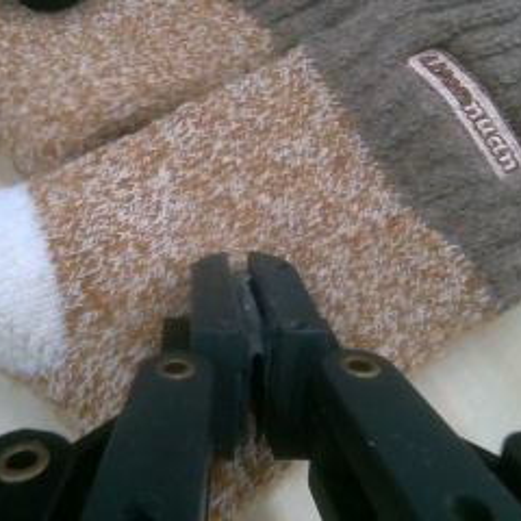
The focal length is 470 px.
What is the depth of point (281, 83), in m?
0.123
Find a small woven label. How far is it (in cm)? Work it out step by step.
Position in the image: (469, 111)
Opposite edges: (426, 53), (518, 168)
Size in the image = √((518 - 426)² + (168 - 53)²) = 147 px
Actual size ≈ 3.9 cm
Depth = focal length · actual size / size in the image = 470 · 3.9 / 147 = 12.5 cm
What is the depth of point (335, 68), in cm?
12.5
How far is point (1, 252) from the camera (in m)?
0.096
